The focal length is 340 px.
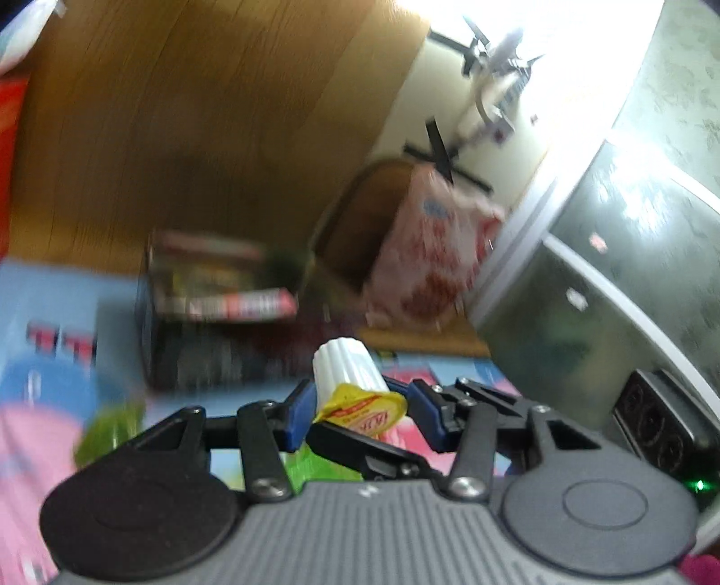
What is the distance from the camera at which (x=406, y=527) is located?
0.160ft

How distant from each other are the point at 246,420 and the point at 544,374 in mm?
645

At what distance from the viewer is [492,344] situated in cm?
68.3

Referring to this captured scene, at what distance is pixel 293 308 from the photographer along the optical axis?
27.1cm

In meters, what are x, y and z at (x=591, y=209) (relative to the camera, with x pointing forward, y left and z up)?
(0.525, -0.437, 0.190)

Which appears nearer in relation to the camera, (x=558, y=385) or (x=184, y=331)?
(x=184, y=331)

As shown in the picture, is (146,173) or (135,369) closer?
(135,369)

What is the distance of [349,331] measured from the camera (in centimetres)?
32.4

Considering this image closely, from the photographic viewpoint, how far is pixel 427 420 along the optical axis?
0.360 feet

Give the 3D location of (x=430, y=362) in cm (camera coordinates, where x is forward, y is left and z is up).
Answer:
(47.2, -9.1, -8.0)

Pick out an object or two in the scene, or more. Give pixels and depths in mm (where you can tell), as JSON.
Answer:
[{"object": "wooden tray", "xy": [346, 226], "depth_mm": 464}, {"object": "cartoon-print mat", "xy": [44, 316]}, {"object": "pink snack bag", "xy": [427, 251], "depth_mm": 441}, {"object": "glass door", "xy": [631, 226]}, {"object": "yellow foil lid", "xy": [348, 387]}]

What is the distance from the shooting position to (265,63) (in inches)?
10.12

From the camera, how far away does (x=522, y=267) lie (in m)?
0.636

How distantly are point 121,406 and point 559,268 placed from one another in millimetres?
694

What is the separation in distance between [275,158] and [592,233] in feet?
1.861

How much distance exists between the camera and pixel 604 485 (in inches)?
1.95

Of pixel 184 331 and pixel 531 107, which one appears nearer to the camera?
pixel 184 331

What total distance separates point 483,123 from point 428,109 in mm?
81
